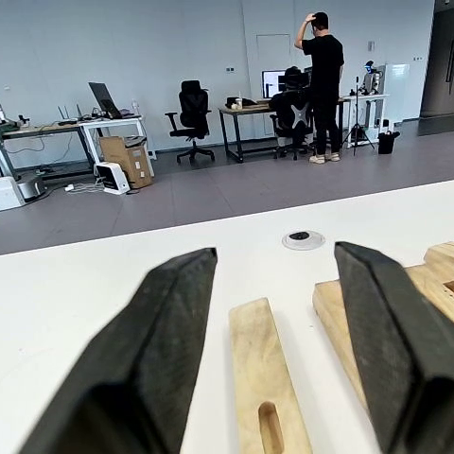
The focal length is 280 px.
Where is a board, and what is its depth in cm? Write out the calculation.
Position in the image: (269, 416)
Edges: (235, 390), (289, 375)
Size in pixels = √((289 − 235)² + (390 − 375)²) = 56 px
Real size ≈ 3.3 cm
Distance = focal length × real size ÷ size in pixels = 280 × 3.3 ÷ 56 = 16.5 cm
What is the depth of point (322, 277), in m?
0.304
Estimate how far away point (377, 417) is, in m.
0.068
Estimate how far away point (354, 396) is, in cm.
18.5
